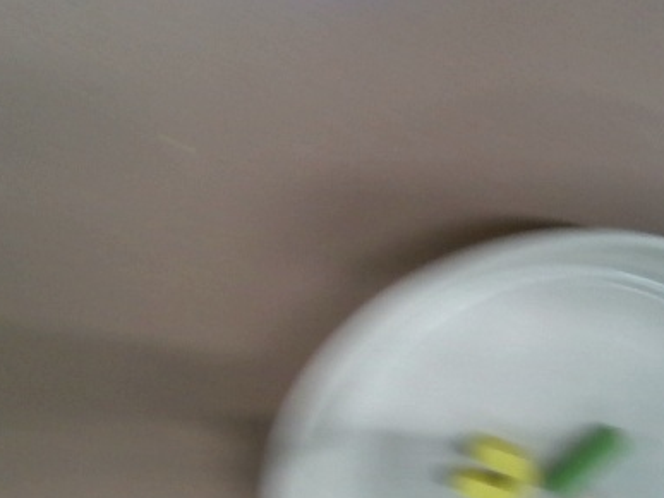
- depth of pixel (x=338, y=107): 20.9 centimeters
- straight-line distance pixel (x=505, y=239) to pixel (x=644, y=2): 8.2 centimeters
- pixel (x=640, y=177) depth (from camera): 20.8 centimeters
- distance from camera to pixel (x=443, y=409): 22.6 centimeters
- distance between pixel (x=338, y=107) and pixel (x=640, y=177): 9.9 centimeters
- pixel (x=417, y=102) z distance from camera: 20.7 centimeters
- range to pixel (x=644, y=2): 19.6 centimeters
